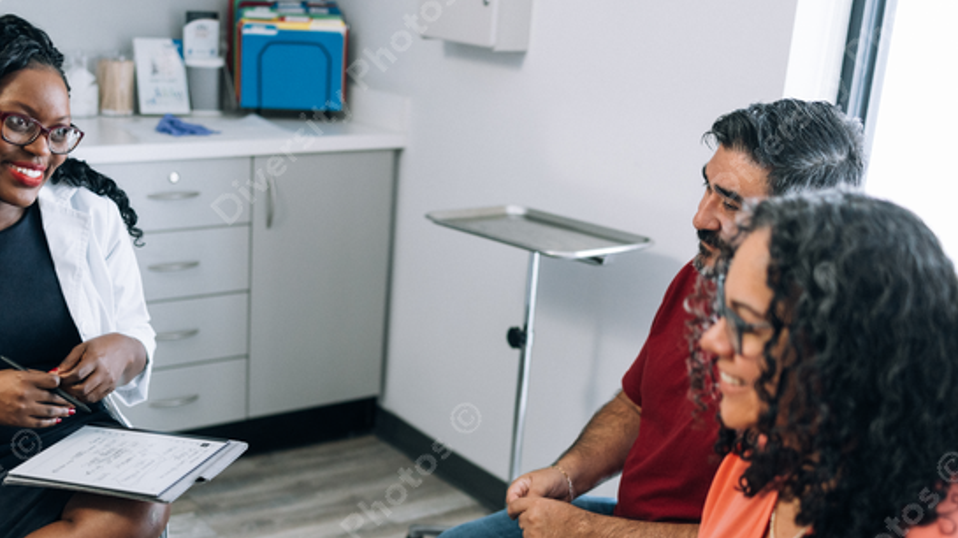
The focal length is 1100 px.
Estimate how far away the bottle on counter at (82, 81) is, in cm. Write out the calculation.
Endpoints: (79, 52), (87, 117)
True size ≈ 18.4 cm
Apparent size = √((87 - 79)² + (117 - 52)²) = 65 px
Distance = focal length × true size / apparent size = 1100 × 18.4 / 65 = 311.4 cm
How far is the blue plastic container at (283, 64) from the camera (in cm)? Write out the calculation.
Endpoints: (235, 64), (344, 64)
True size ≈ 32.0 cm
Apparent size = 344 - 235 = 109 px
Distance = focal length × true size / apparent size = 1100 × 32.0 / 109 = 322.9 cm
